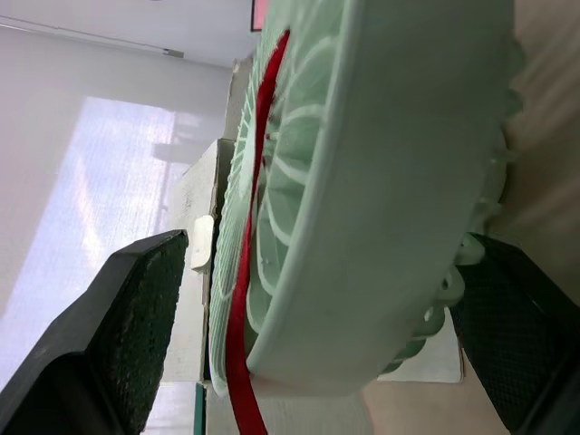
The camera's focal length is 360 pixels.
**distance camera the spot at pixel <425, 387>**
5.0 inches.

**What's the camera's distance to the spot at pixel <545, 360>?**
2.4 inches.

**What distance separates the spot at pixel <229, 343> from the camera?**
2.7 inches.

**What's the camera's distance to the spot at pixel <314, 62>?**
2.3 inches.

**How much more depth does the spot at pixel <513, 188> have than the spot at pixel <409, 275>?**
1.7 inches.

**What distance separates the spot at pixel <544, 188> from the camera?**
3.6 inches.

